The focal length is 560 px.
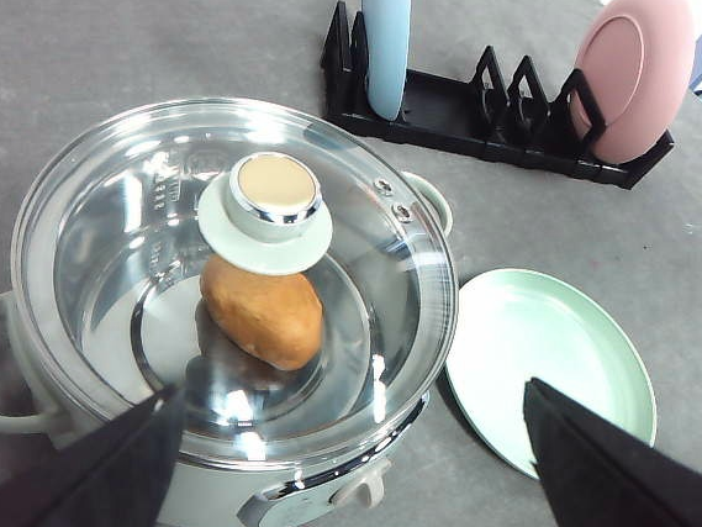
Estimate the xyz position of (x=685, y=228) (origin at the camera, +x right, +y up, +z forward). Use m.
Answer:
(0.424, 0.044, 0.706)

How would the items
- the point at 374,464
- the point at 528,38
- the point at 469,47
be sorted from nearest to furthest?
the point at 374,464, the point at 469,47, the point at 528,38

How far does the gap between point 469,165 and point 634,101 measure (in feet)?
0.605

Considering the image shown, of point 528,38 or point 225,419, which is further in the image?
point 528,38

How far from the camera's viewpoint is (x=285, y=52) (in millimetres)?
677

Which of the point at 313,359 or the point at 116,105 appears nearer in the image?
the point at 313,359

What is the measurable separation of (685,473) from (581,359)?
0.484 m

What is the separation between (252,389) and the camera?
388 millimetres

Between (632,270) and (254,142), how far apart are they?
1.516ft

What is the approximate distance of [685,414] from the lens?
0.534m

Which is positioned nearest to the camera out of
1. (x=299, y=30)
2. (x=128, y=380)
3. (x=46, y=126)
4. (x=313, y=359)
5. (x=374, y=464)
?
(x=374, y=464)

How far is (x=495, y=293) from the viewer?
1.765ft

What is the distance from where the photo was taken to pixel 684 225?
2.333 ft

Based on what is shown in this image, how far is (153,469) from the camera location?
10.8 cm

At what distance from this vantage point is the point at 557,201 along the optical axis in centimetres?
66.3

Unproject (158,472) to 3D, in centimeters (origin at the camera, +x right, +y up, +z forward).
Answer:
(-3.7, -4.0, 11.0)

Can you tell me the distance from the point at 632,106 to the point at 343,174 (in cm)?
38.6

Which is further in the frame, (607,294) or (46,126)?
(607,294)

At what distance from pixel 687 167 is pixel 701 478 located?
2.789 feet

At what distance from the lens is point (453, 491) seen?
16.68 inches

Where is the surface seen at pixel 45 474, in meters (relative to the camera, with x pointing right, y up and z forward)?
(-0.047, -0.032, 0.087)

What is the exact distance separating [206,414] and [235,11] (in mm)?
523

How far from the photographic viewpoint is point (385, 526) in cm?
39.4
